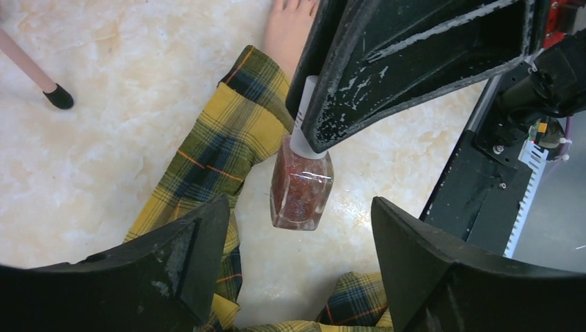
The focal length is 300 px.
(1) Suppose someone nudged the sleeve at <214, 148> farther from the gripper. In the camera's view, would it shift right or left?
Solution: left
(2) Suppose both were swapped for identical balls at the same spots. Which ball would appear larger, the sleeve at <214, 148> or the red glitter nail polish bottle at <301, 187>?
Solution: the red glitter nail polish bottle
